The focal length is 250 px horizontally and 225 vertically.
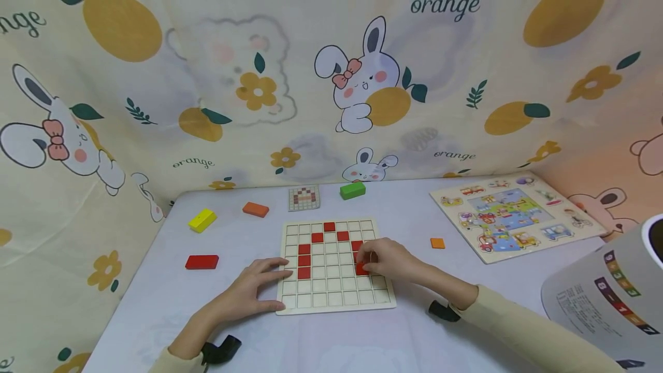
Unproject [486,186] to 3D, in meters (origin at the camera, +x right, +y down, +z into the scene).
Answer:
(0.421, 0.001, 0.647)

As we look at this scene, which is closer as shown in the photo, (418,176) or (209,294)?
(209,294)

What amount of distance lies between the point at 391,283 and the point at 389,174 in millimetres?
313

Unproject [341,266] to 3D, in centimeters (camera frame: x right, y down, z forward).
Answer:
(3.3, 18.2, 50.7)

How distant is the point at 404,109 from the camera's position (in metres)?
0.499

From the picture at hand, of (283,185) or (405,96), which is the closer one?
(405,96)

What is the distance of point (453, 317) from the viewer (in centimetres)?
39.7

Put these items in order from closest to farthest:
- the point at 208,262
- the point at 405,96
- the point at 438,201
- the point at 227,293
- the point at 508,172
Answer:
the point at 227,293 → the point at 405,96 → the point at 208,262 → the point at 438,201 → the point at 508,172

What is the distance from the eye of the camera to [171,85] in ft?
1.343

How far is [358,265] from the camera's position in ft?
1.612

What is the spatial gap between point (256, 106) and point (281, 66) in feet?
0.305

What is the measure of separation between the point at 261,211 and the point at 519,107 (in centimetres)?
60.0

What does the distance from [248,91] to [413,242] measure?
471mm

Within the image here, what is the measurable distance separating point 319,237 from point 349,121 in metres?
0.289

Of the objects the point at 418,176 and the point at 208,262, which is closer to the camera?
the point at 208,262

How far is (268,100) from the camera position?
44.8 centimetres

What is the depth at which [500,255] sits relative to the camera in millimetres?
506

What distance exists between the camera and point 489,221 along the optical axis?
56.4 cm

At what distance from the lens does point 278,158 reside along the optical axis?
1.914 ft

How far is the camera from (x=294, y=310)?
45.4cm

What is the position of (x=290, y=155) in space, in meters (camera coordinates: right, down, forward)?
(-0.082, -0.080, 0.580)

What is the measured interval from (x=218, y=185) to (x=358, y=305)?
486 millimetres

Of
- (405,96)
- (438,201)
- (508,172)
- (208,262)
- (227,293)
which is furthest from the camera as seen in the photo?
(508,172)
